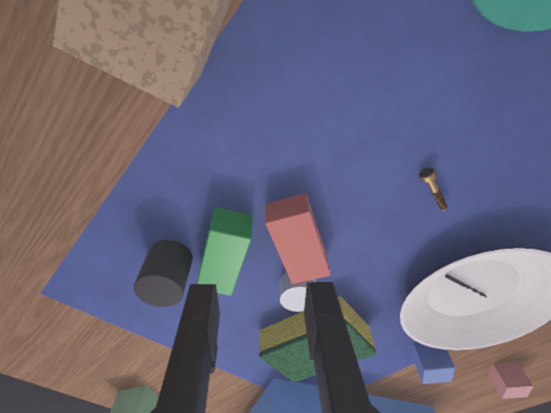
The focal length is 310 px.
Of the sponge at [293, 348] and the cylinder at [163, 274], is the latter farther from the camera? (yes/no) No.
What's the z-distance of the surface at [387, 25] from the camera? Reply in plain English. The depth of the surface at [387, 25] is 18.1 centimetres.
Could you estimate how far the bolt at [433, 187] is from the camera? Reply in plain English. Judging by eye, the bolt at [433, 187] is 23.9 centimetres from the camera.
is the box at [145, 13] more distant from the lens than the block at [297, 238]
(yes/no) No.
Depth of the cap at [292, 293] from the viewer? Reply in plain English. The distance from the camera to the cap at [292, 293] is 29.1 centimetres.
What's the camera depth reading for the surface at [447, 224]? Reply in plain English. The distance between the camera and the surface at [447, 224] comes out to 27.3 centimetres.
